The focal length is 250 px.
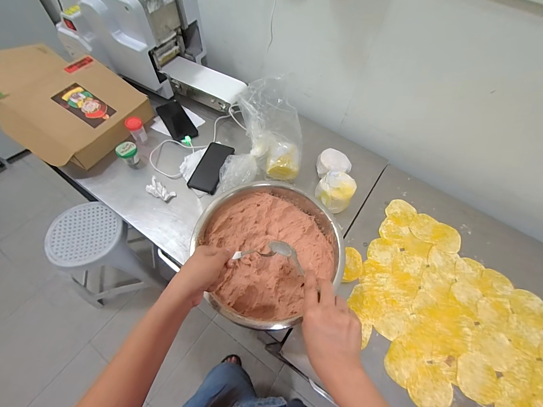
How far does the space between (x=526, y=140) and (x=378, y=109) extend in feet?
1.168

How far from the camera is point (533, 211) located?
0.700m

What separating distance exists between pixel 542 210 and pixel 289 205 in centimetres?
71.3

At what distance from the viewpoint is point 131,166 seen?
27.27 inches

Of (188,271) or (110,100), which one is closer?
(188,271)

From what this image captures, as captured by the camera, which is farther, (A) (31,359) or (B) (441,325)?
(A) (31,359)

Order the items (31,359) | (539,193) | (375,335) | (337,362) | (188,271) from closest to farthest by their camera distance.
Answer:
(337,362)
(188,271)
(375,335)
(539,193)
(31,359)

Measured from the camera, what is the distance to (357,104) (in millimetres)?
755

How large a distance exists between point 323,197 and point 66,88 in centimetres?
71.6

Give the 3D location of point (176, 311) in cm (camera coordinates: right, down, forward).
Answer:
(-11.9, 13.6, 31.2)

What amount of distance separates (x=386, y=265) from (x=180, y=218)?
1.704ft

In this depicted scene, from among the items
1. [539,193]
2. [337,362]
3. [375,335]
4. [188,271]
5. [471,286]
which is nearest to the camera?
[337,362]

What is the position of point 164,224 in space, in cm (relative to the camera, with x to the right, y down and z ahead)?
(-26.1, 5.2, 60.6)

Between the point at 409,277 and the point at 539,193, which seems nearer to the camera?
the point at 409,277

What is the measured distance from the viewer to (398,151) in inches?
30.41

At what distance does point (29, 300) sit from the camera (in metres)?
1.217

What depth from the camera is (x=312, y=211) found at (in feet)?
1.807

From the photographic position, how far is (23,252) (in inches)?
50.86

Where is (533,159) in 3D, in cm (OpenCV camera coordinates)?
(66.1, -11.1, 62.4)

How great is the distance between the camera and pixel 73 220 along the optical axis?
0.953 meters

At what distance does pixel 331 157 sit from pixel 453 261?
401 millimetres

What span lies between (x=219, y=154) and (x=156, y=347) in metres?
0.513

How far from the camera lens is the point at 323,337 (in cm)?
29.7
